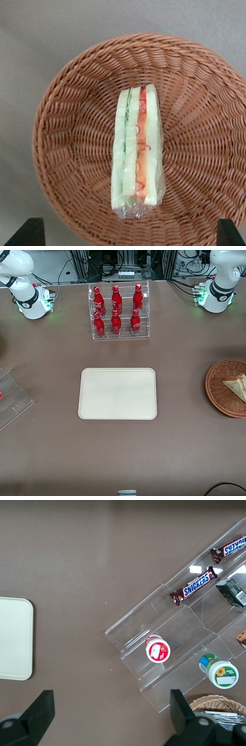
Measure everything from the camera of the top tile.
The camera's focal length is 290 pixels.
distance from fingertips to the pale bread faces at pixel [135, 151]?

0.156 m

